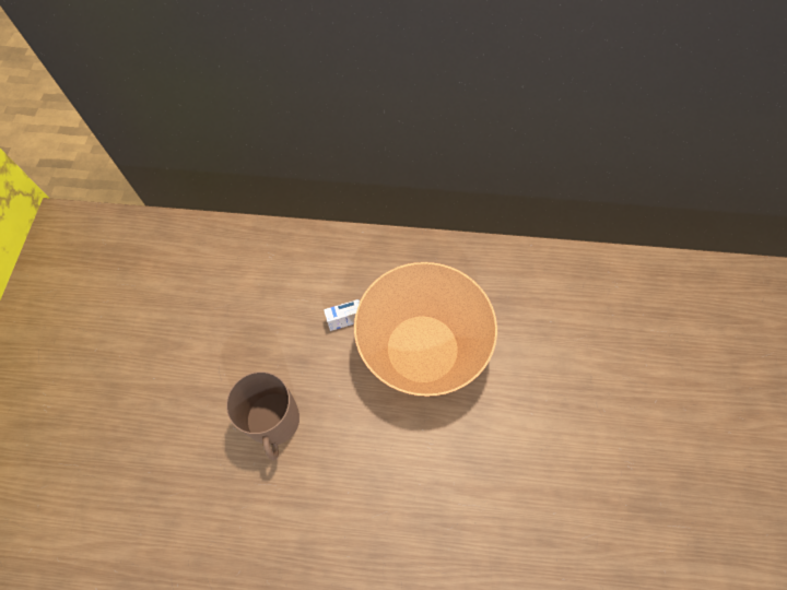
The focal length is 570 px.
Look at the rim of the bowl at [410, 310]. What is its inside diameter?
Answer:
23 cm.
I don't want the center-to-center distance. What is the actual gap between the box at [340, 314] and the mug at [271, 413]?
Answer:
14 cm.
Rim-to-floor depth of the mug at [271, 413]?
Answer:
12 cm.
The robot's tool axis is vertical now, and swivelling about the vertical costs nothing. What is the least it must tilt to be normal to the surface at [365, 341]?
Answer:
68 deg.
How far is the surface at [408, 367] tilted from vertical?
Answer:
90 deg.
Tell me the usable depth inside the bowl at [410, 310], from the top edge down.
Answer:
12 cm.
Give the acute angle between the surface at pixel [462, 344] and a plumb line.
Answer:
28 deg.
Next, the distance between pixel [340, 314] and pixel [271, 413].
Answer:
21 cm.
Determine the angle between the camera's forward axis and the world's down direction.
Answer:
24 deg.
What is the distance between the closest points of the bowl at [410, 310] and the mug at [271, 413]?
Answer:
13 cm.
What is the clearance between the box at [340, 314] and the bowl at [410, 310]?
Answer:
3 cm.
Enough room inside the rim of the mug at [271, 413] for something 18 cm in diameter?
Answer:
No.
